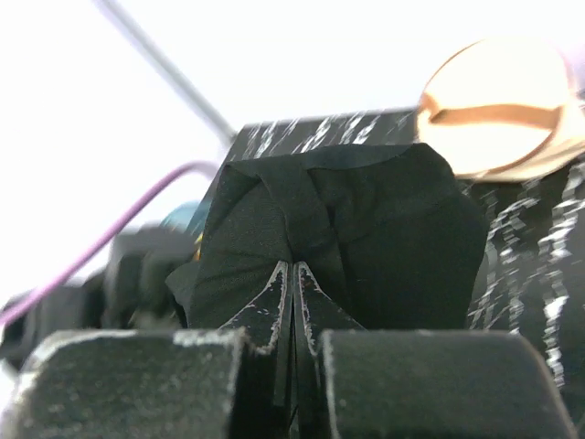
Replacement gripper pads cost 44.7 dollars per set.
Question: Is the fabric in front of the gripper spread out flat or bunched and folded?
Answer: It is bunched and folded, not spread out flat.

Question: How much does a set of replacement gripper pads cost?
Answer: A set of replacement gripper pads costs 44.7 dollars.

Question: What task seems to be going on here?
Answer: The gripper seems to be picking up or moving a piece of dark fabric.

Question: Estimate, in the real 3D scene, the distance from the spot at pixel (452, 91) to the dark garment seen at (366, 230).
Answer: roughly 37.8 cm

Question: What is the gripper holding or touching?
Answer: A piece of dark cloth.

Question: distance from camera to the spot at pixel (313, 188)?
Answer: About 14.8 cm.

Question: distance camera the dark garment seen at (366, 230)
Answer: About 14.9 cm from the camera.

